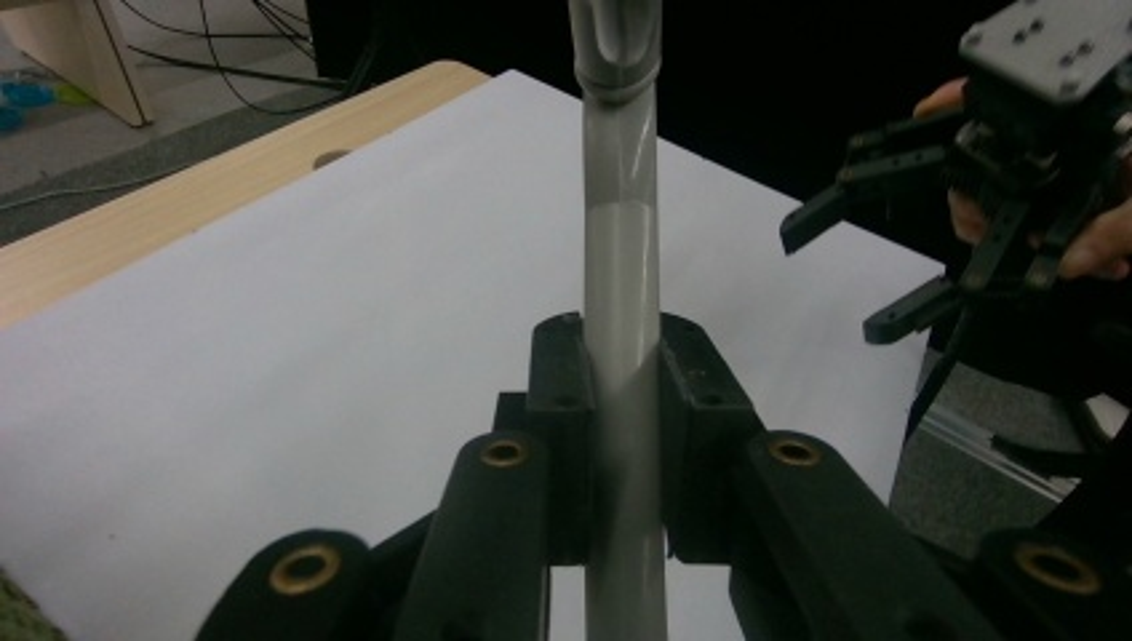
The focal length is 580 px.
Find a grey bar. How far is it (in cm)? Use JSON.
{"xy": [623, 268], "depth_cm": 10.6}
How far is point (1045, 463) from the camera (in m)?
1.20
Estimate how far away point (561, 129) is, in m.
0.59
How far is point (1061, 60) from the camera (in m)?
0.23
